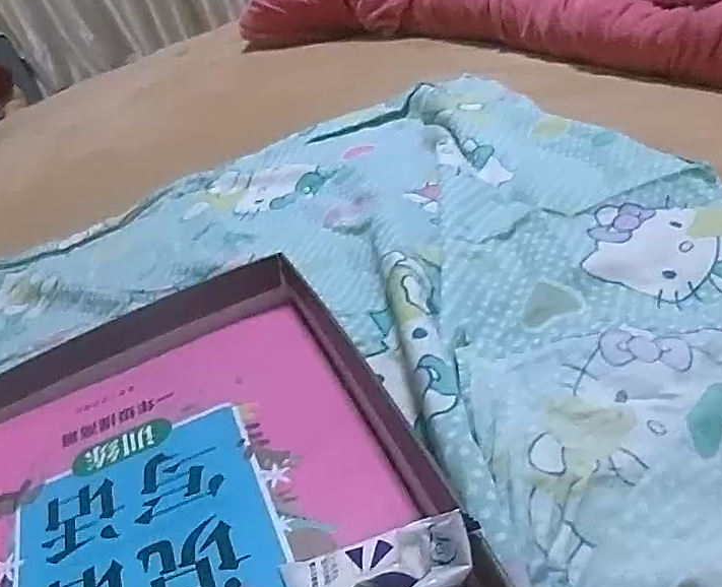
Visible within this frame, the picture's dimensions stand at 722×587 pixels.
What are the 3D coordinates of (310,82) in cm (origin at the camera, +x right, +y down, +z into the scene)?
(-5.7, -27.3, 77.6)

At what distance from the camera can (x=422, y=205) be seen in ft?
1.298

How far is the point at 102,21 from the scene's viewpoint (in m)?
2.418

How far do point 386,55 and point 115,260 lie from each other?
51.1cm

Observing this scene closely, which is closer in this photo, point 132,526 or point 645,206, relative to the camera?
point 132,526

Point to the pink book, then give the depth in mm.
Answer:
[137, 480], 245 mm

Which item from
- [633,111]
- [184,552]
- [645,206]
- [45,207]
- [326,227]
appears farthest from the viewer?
[45,207]

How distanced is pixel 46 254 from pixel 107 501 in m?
0.351

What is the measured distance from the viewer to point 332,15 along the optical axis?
95.0cm

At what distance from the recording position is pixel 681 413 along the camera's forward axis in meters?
0.204

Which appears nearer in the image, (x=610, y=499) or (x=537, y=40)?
(x=610, y=499)

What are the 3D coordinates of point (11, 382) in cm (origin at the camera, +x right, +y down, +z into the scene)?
(-18.6, 4.1, 29.7)

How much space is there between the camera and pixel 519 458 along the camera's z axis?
204 mm

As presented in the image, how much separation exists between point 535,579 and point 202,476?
138mm

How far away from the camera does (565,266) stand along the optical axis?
304 mm

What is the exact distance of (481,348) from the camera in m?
0.269

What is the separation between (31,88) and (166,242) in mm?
2374

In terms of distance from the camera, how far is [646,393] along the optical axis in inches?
8.87
